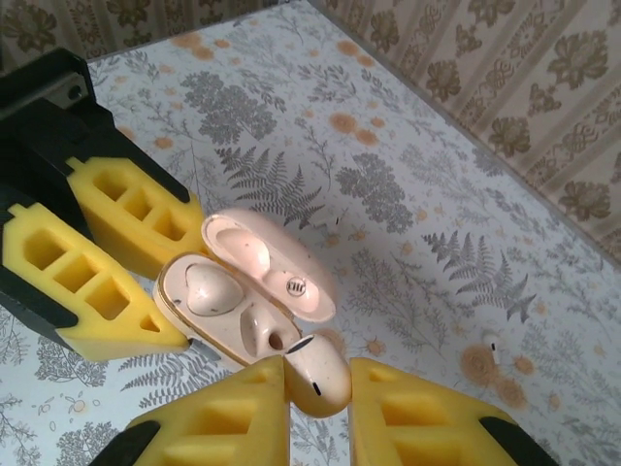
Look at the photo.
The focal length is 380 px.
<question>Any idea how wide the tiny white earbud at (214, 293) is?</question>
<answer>~0.7 inches</answer>
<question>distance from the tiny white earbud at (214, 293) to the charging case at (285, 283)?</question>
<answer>~1.1 inches</answer>
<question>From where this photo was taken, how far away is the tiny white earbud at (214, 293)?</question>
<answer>~4.6 inches</answer>
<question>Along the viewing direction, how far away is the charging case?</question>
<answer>~5.4 inches</answer>
